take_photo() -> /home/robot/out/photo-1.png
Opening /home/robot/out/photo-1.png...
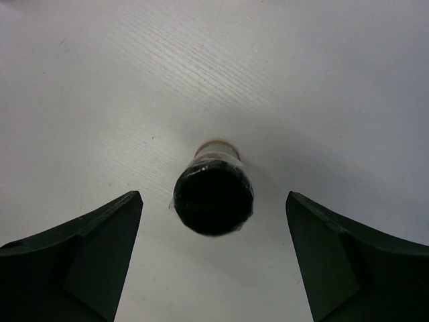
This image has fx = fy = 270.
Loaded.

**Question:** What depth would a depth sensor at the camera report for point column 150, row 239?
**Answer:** 0.249 m.

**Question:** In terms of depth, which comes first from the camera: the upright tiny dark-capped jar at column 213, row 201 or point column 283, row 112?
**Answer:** The upright tiny dark-capped jar at column 213, row 201.

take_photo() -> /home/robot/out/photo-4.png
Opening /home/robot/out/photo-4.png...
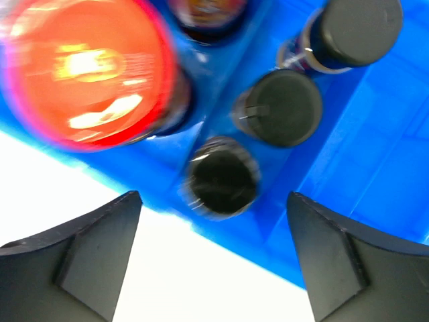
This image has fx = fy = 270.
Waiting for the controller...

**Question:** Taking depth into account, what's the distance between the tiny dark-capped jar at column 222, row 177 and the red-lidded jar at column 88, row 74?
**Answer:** 0.077 m.

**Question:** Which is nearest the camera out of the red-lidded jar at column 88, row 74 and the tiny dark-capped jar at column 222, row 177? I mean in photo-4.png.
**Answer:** The red-lidded jar.

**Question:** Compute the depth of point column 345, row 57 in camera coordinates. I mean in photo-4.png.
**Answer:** 0.130 m.

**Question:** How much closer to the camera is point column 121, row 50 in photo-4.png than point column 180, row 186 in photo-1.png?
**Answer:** 0.031 m.

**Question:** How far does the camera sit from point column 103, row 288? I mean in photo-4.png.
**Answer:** 0.104 m.

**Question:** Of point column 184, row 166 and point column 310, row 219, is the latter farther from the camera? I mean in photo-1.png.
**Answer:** No.

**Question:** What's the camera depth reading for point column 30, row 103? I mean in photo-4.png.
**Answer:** 0.103 m.

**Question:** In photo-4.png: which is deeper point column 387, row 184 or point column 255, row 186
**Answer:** Point column 387, row 184.

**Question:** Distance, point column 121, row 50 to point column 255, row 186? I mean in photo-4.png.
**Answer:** 0.089 m.

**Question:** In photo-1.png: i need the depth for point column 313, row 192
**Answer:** 0.234 m.

